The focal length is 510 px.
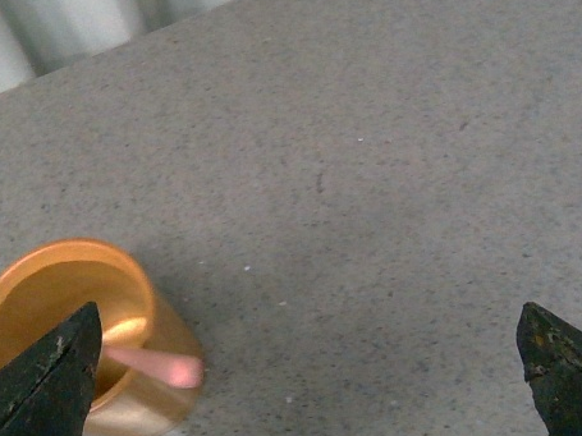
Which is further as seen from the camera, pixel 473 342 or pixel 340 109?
pixel 340 109

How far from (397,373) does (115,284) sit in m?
0.18

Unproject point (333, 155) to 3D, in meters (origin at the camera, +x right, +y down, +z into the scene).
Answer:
(0.033, -0.050, 0.406)

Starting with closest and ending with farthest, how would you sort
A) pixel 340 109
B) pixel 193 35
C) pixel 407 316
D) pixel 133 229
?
1. pixel 407 316
2. pixel 133 229
3. pixel 340 109
4. pixel 193 35

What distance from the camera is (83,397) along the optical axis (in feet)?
0.30

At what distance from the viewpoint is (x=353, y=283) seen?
35.9cm

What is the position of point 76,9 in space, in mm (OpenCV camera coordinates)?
(-191, -186, 433)

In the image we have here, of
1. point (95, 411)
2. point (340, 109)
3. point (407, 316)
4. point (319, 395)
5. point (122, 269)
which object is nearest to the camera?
point (95, 411)

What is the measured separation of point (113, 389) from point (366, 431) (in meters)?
0.17

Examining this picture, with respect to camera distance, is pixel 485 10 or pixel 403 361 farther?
pixel 485 10

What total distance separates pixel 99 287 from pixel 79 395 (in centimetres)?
19.6

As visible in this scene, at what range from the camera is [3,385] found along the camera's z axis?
0.238 feet

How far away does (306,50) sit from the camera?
0.46 metres

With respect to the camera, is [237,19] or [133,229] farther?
[237,19]

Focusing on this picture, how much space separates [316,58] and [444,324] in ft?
0.82

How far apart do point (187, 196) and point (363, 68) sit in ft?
0.63

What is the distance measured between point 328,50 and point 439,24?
10.7cm

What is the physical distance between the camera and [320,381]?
0.33m

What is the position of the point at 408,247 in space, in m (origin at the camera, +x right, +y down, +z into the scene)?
(0.083, 0.021, 0.371)

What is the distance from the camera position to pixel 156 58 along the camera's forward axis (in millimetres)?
455

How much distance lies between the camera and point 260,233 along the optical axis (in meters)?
0.38

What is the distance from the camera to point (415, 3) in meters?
0.48

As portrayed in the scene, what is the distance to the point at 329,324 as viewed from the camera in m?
0.35
